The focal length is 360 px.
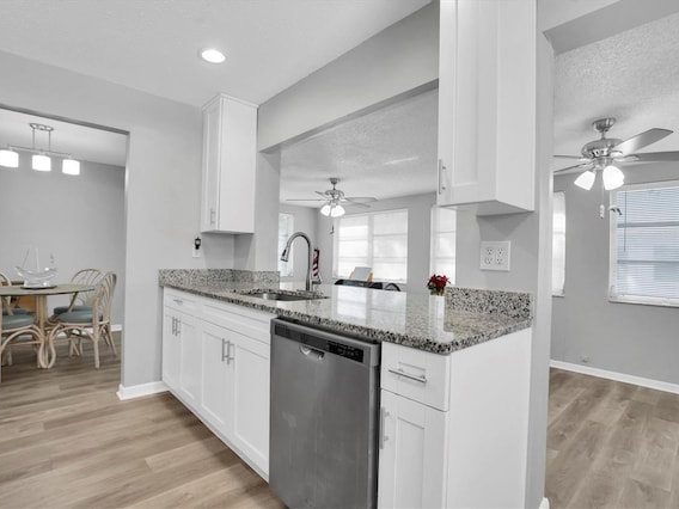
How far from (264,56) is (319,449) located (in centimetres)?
230

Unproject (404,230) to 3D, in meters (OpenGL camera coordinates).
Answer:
(1.34, 0.51, -7.42)

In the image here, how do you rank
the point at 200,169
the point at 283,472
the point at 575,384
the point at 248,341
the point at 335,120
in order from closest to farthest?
the point at 283,472, the point at 248,341, the point at 335,120, the point at 200,169, the point at 575,384

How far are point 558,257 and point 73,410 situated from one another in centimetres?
525

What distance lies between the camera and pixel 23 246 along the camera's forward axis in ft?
15.2

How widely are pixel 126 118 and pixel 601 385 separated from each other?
519 cm

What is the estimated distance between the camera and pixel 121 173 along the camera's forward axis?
5.38m

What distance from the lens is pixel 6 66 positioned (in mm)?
2380

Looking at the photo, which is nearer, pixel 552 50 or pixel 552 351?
pixel 552 50

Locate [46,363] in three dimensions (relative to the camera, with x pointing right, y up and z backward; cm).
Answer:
(-293, -109, -355)

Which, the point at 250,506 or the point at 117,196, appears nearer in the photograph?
the point at 250,506

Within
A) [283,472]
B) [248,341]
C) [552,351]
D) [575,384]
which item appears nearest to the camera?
[283,472]

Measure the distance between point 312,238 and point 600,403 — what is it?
691 cm

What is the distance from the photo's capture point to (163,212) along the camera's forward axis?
302 cm

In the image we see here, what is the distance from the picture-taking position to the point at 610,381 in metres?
3.96

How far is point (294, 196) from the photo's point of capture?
24.4 ft

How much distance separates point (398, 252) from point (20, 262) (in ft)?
20.1

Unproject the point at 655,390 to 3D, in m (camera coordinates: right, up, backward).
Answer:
(3.27, -1.40, -3.75)

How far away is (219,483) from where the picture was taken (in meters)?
1.81

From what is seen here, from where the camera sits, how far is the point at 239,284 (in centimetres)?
295

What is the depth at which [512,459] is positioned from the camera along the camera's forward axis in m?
1.41

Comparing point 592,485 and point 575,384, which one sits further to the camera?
point 575,384

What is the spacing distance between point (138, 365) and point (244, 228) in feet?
4.59
